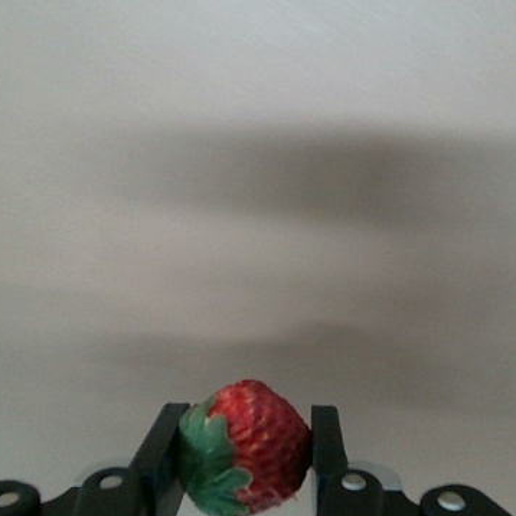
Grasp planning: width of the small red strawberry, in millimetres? Around 33 mm
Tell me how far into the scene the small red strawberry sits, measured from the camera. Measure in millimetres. Around 133 mm
